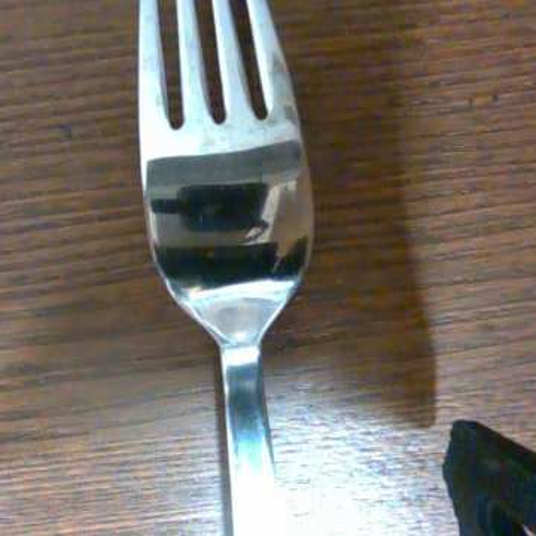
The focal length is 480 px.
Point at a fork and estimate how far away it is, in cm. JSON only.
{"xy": [225, 176], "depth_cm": 7.5}
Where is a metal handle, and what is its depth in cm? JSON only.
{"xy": [255, 512], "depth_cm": 10.0}
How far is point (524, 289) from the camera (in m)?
0.099
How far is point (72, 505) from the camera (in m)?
0.102
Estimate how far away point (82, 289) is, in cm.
9.3
